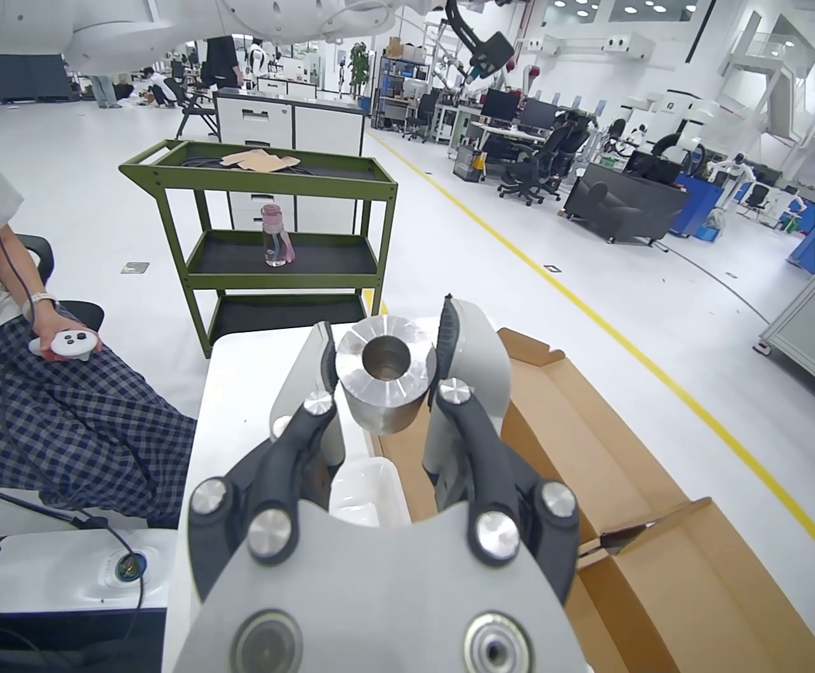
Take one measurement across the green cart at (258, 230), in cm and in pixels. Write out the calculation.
True span ≈ 69.1 cm
Opposite edges: (170, 252), (395, 198)
Span in pixels = √((395 - 170)² + (252 - 198)²) = 231 px
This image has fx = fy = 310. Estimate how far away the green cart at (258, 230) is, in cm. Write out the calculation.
Distance from the camera = focal length × true span / span in pixels = 310 × 69.1 / 231 = 92.7 cm
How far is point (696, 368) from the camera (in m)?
1.712
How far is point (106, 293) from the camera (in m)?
1.491
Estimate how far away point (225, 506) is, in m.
0.066
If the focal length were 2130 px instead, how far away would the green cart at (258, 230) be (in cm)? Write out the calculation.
Distance from the camera = focal length × true span / span in pixels = 2130 × 69.1 / 231 = 637.2 cm
